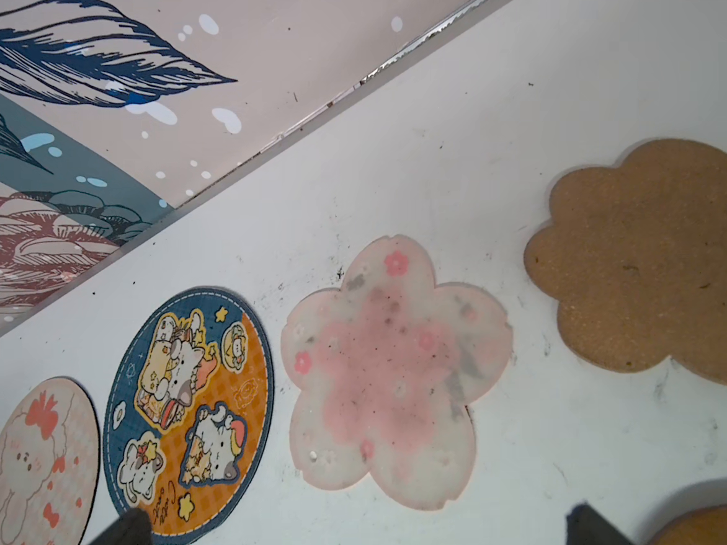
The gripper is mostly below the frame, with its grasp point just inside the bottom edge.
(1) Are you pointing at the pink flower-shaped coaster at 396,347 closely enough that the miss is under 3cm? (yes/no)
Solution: no
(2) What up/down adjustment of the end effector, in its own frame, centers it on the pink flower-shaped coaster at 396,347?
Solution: Down 5.9cm.
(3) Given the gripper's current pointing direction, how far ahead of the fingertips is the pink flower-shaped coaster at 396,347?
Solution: 15.8cm.
